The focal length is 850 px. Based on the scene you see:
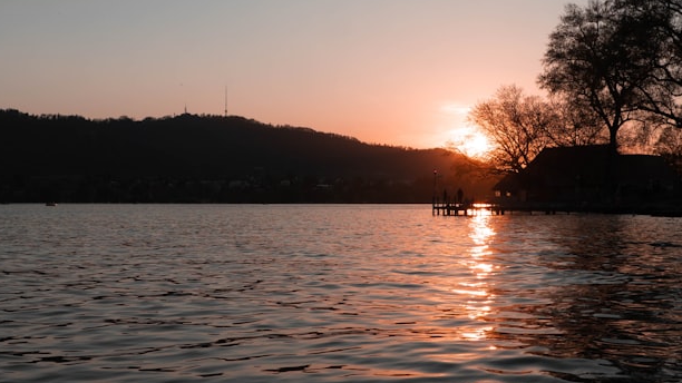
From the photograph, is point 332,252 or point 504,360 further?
point 332,252

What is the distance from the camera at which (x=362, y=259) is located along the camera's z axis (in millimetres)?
27927

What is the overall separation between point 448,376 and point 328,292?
902 centimetres

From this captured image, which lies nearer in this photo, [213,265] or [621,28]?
[213,265]

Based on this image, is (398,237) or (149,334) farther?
(398,237)

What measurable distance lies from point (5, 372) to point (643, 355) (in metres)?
7.19

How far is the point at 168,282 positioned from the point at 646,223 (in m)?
39.4

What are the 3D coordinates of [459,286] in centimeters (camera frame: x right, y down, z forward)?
(263, 211, 1876)

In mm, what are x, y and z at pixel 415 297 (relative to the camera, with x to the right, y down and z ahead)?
(1459, 2091, 16733)

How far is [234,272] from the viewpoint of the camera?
23.4 meters

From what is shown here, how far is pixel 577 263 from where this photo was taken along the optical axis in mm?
24256

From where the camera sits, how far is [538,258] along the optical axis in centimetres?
2660

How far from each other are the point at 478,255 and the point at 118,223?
170 feet

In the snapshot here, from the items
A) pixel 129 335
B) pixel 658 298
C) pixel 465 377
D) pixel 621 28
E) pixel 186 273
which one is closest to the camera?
pixel 465 377

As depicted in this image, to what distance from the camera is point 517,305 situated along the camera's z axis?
49.5 feet

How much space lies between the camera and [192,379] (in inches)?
359

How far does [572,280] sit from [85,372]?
12.9 m

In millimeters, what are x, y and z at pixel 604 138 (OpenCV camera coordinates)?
(23479, -4716, 74446)

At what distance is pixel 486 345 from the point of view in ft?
35.8

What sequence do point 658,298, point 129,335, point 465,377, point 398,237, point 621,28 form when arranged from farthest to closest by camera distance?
point 621,28 → point 398,237 → point 658,298 → point 129,335 → point 465,377

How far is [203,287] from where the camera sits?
19136 mm

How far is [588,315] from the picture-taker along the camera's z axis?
1347cm

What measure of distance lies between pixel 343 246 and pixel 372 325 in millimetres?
23615
